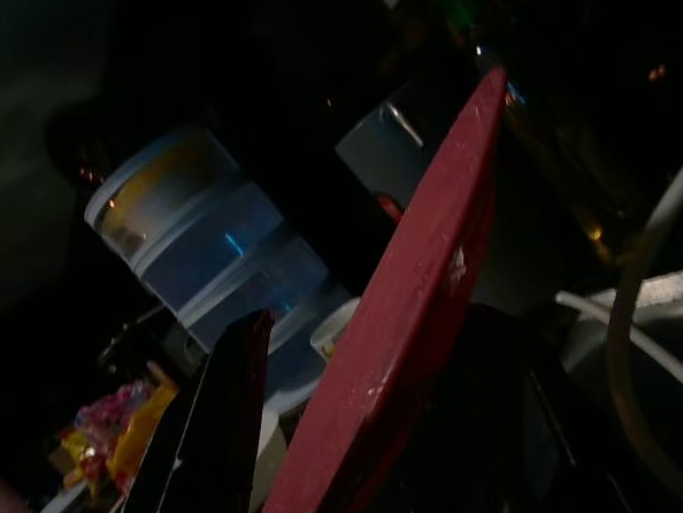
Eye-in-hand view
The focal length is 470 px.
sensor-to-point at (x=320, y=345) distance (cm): 56
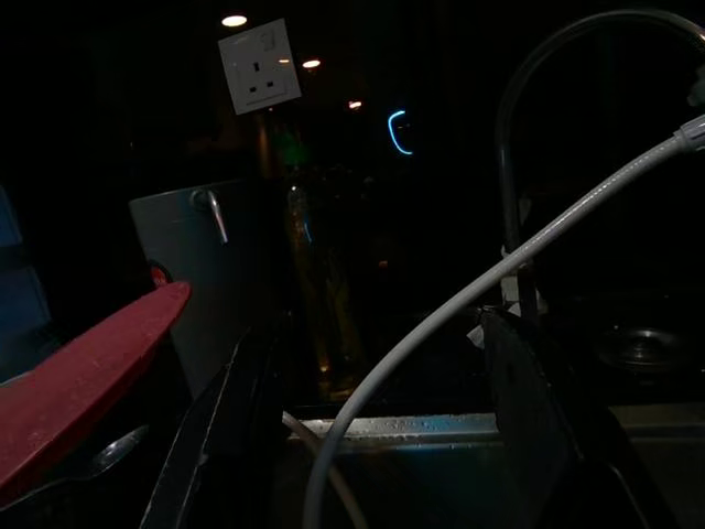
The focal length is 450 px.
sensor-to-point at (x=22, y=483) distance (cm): 17
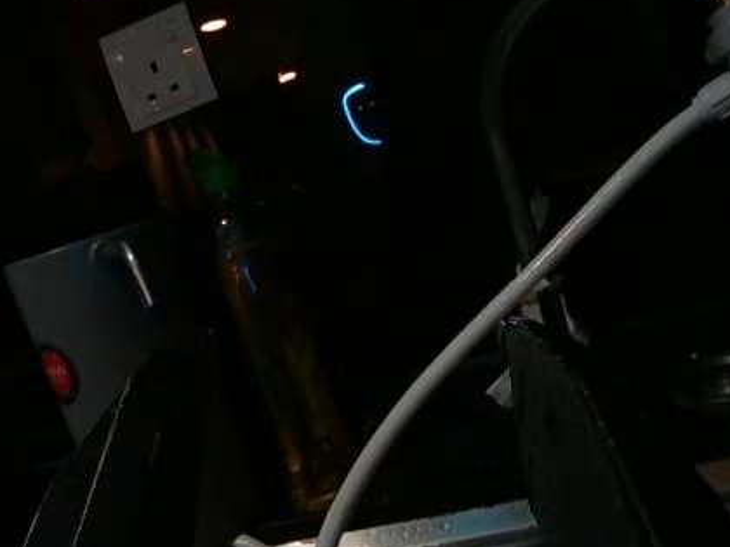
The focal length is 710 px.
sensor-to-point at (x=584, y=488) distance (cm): 8
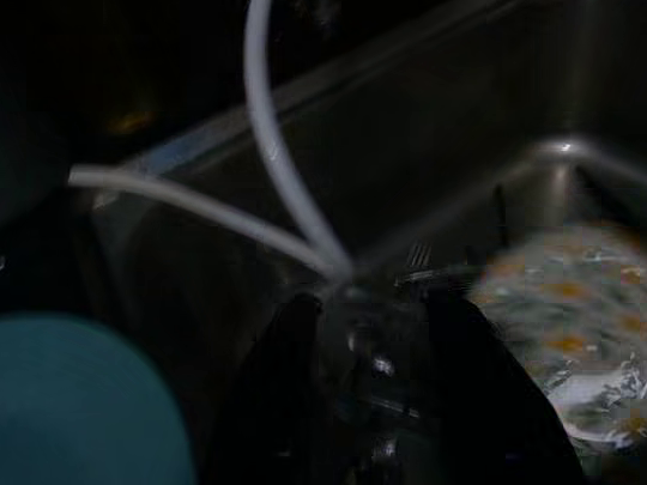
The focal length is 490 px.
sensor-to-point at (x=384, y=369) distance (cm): 10
